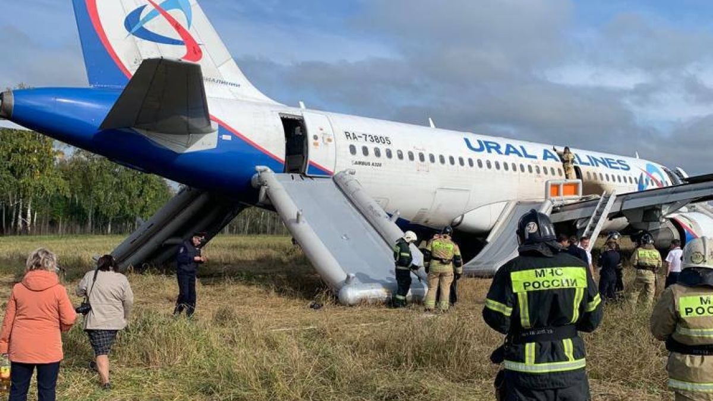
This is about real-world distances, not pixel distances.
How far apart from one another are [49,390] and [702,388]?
14.3ft

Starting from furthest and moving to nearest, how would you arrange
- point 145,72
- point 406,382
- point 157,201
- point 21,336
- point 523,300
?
point 157,201
point 145,72
point 406,382
point 21,336
point 523,300

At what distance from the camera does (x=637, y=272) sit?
1078 centimetres

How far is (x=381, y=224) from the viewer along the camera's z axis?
12.5 metres

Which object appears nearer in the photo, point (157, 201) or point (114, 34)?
point (114, 34)

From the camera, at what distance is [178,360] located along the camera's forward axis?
256 inches

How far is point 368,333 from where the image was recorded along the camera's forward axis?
796cm

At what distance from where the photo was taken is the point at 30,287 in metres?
4.80

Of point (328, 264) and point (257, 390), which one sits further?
point (328, 264)

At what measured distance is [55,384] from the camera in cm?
483

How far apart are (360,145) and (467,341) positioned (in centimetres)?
820

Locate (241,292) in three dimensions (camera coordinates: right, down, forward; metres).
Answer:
(-2.22, 1.78, 12.45)

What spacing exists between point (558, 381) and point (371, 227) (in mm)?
9204

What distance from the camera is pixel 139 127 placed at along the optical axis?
1165 centimetres

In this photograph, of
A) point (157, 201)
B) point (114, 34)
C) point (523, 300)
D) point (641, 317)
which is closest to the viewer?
point (523, 300)

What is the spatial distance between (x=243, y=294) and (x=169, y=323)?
5073mm

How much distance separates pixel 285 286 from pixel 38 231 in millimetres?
56259

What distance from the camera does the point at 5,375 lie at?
507 cm

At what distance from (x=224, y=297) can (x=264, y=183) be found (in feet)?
7.50

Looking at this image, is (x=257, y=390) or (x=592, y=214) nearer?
(x=257, y=390)

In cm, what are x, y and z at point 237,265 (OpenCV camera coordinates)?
(-341, 188, 1856)

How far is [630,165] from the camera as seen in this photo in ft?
74.7

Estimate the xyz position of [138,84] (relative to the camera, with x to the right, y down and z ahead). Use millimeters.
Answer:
(-3592, -1921, 10641)
